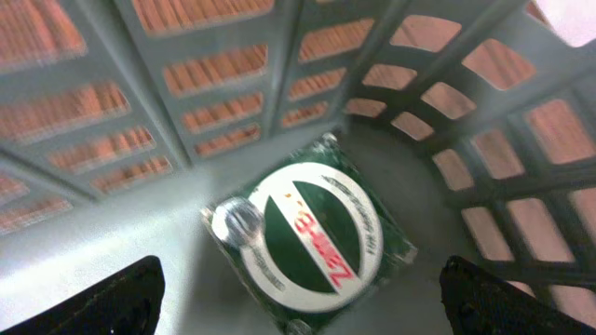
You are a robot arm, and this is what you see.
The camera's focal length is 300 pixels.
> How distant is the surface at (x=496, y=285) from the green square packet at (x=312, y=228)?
6.5 centimetres or so.
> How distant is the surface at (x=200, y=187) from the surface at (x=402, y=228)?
9.6 centimetres or so.
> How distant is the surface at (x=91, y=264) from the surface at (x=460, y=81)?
15.6 centimetres or so.
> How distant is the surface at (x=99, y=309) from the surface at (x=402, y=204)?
12.5 centimetres or so.
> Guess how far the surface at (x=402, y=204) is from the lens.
Close to 14.7 centimetres.
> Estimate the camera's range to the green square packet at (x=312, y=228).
12.2 centimetres.
